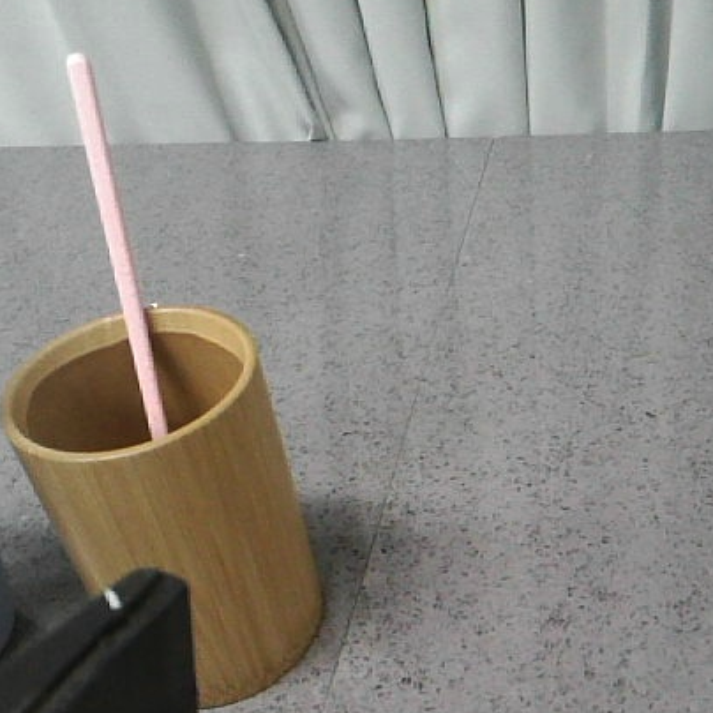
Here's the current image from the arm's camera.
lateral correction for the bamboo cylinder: left
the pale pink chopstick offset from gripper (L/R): left: 0.125 m
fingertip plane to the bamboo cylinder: 0.144 m
